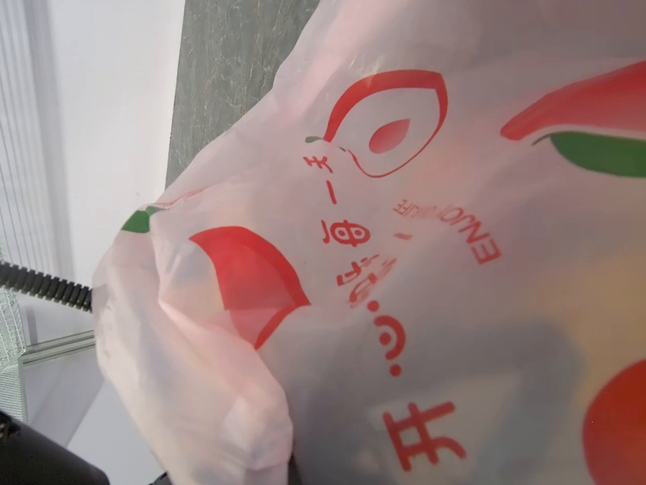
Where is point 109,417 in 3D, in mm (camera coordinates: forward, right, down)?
(714, -487, 375)

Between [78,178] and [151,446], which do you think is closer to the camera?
[151,446]

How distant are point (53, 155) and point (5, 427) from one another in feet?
1.840

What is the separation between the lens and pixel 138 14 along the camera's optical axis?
460 millimetres

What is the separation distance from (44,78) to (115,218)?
25.9 centimetres

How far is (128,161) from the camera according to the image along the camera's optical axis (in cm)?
57.9

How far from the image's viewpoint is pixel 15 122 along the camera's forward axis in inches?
17.70

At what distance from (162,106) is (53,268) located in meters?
0.388

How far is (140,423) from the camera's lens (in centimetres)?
9.0

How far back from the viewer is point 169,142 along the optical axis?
598 mm

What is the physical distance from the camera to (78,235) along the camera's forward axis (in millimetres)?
613

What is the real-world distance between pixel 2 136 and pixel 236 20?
0.394 metres

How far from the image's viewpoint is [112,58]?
0.474 m

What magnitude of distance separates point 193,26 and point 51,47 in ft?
0.644

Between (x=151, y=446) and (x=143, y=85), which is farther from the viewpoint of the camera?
(x=143, y=85)

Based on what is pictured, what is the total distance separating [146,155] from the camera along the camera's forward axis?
592 mm

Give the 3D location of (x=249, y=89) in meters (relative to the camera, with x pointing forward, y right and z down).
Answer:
(0.362, -0.078, -0.147)

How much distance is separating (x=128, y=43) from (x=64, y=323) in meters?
0.605

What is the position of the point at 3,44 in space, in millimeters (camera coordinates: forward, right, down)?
(396, -408, -238)

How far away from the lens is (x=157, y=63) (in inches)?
20.08
